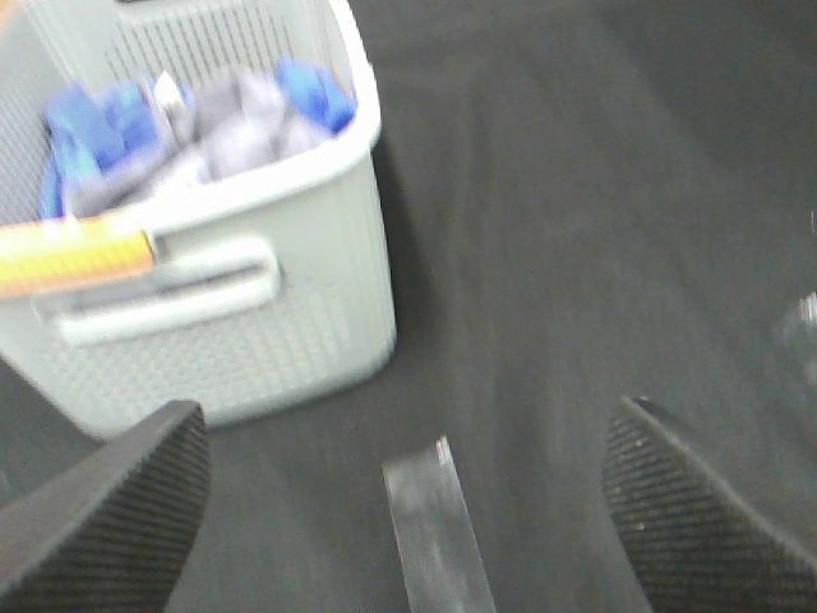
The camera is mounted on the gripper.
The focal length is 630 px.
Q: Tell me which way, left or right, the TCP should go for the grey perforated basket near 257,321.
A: Left
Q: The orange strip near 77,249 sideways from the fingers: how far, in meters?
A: 0.143 meters to the left
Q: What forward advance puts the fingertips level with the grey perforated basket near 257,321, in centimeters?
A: Roughly 22.6 centimeters
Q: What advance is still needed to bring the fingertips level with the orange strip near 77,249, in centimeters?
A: Roughly 16.7 centimeters
